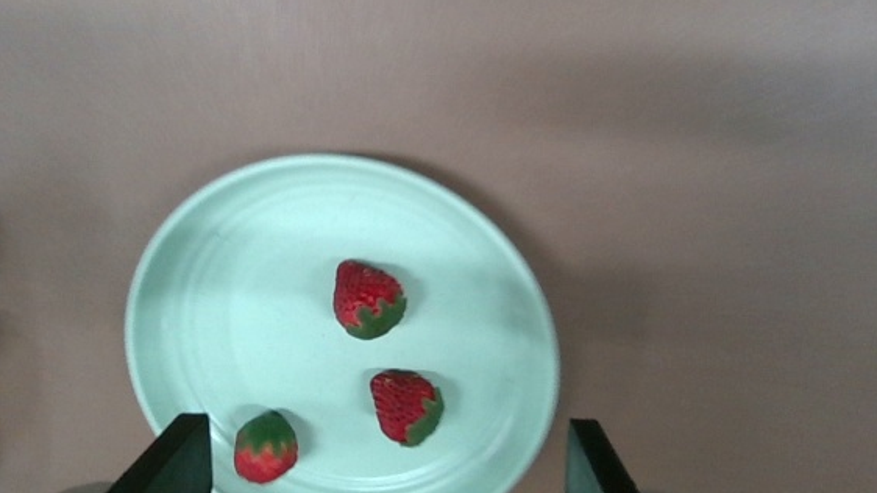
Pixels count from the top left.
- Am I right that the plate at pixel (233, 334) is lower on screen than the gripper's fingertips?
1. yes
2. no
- 2
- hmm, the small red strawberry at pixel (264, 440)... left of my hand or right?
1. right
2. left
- 2
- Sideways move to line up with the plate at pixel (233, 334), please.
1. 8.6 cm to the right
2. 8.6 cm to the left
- 2
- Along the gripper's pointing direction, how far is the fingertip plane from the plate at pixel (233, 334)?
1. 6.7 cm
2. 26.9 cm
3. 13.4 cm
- 3
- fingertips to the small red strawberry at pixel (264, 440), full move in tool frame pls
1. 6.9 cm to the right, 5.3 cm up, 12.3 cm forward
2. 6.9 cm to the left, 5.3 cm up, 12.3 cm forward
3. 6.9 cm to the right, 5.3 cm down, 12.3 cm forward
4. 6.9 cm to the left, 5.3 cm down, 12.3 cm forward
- 4
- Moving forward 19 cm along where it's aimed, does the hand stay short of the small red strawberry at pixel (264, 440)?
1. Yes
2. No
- 2
